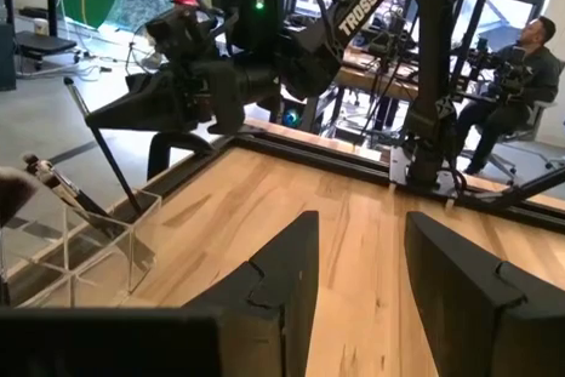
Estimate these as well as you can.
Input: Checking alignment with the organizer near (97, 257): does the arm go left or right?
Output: left
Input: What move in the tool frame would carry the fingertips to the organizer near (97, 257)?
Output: 24.1 centimetres to the left, 16.6 centimetres down, 23.5 centimetres forward
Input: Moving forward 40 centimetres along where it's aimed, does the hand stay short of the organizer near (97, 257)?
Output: no
